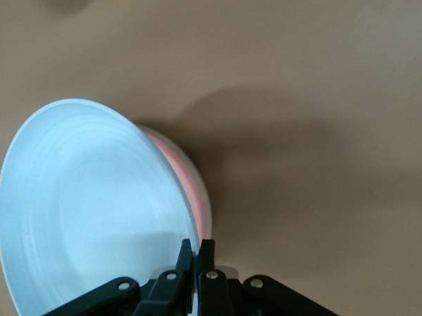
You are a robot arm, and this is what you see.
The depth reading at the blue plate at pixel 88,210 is 220mm.
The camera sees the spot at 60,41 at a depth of 331mm.
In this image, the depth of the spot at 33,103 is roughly 376mm.
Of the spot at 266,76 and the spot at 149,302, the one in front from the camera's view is the spot at 149,302.
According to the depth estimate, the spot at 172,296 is 102mm from the camera.
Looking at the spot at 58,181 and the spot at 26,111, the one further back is the spot at 26,111.
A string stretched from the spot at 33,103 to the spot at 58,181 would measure 216mm.
